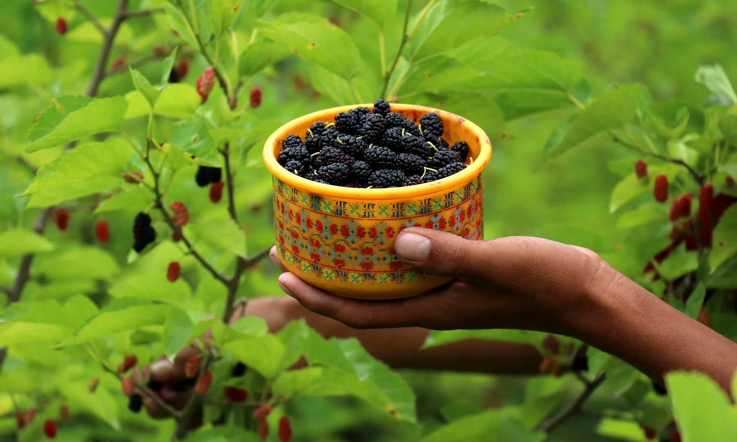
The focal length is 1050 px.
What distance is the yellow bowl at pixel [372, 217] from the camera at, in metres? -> 0.555
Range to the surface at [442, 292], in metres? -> 0.590
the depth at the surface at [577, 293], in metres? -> 0.583
